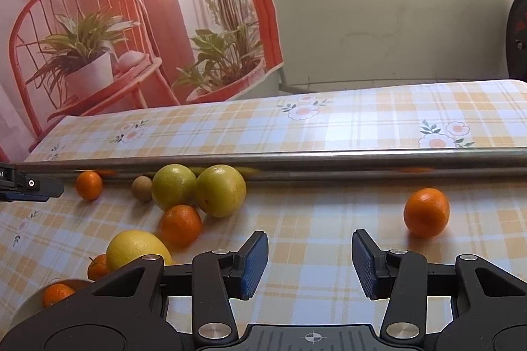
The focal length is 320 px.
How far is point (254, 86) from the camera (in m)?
1.15
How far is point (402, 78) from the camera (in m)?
1.37
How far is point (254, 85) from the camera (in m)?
1.15
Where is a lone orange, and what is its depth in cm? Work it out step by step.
Position in the image: (426, 212)
Endpoints: (426, 187), (426, 239)
Size in the image = 239 - 187 = 52 px
Real size ≈ 3.9 cm
Depth = focal length · real size / size in the image = 320 · 3.9 / 52 = 24.0 cm
